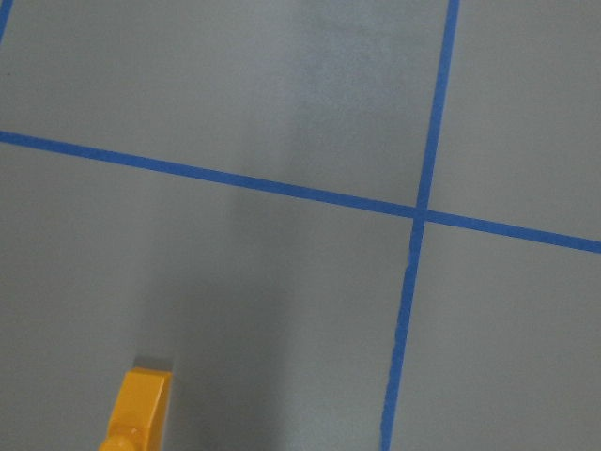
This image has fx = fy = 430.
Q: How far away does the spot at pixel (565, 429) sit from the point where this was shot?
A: Approx. 35.1 centimeters
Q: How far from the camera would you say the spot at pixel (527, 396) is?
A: Approx. 35.4 centimeters
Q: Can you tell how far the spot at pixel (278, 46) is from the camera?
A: Approx. 38.7 centimeters
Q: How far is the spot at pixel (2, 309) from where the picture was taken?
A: Approx. 36.0 centimeters
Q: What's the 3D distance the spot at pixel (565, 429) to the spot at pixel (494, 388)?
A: Approx. 6.6 centimeters
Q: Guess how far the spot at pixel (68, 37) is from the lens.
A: Approx. 38.8 centimeters
